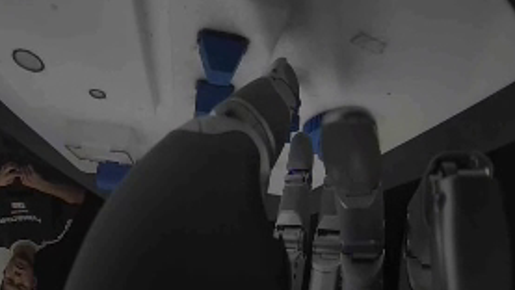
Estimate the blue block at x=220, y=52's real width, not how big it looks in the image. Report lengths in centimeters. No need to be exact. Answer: 2 centimeters
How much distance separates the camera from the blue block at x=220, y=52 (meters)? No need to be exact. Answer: 0.11 meters
